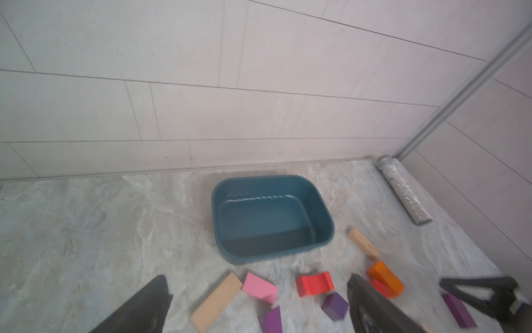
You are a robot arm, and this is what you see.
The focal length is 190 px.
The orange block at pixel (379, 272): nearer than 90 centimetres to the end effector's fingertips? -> yes
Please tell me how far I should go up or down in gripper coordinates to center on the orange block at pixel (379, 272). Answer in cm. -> 26.9 down
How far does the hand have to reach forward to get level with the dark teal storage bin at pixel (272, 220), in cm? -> 26.8
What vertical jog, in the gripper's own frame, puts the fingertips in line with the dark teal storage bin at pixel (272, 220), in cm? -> 19.9 down
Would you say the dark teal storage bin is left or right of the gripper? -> right
